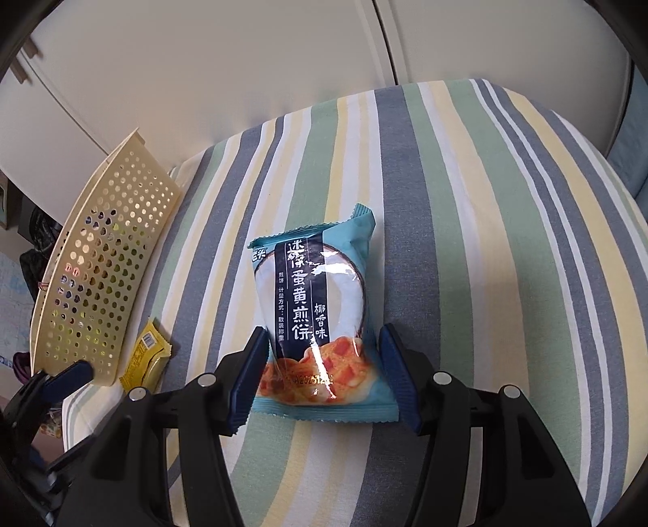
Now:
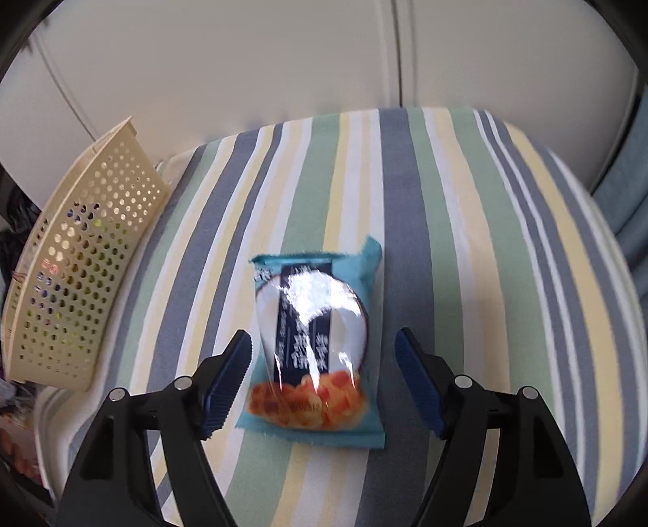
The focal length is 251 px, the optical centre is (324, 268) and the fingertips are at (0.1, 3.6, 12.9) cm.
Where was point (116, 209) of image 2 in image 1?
[132, 213]
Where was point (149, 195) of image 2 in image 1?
[163, 197]
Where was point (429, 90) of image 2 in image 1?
[422, 66]
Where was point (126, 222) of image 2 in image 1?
[142, 225]
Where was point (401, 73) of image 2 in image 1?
[390, 52]
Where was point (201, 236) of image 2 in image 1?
[211, 229]
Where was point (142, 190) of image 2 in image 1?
[156, 193]
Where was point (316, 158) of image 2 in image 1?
[316, 144]
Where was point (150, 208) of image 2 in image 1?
[166, 210]
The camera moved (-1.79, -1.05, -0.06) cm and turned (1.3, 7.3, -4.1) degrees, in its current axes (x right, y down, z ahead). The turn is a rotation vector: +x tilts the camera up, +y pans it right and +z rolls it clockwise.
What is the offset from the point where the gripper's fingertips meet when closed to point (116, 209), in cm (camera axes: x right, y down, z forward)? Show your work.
Same point in image 1: (132, 213)
Lens distortion: too large to triangulate
Depth by eye ≈ 17.0 cm
Right of the camera ≈ -19.6 cm
Down from the camera ≈ -5.5 cm
Offset = (right, down, depth) - fingertips = (-19.6, -5.5, 17.0) - (0.1, 3.6, 12.9) = (-19.7, -9.1, 4.1) cm
If I closed now, would that point be between the fingertips? no
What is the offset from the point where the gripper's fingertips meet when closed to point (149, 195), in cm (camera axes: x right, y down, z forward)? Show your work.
Same point in image 1: (163, 197)
Lens distortion: too large to triangulate
Depth by eye ≈ 20.9 cm
Right of the camera ≈ -18.5 cm
Down from the camera ≈ -7.7 cm
Offset = (right, down, depth) - fingertips = (-18.5, -7.7, 20.9) - (0.1, 3.6, 12.9) = (-18.6, -11.3, 8.0) cm
If I closed now, would that point be between the fingertips? no
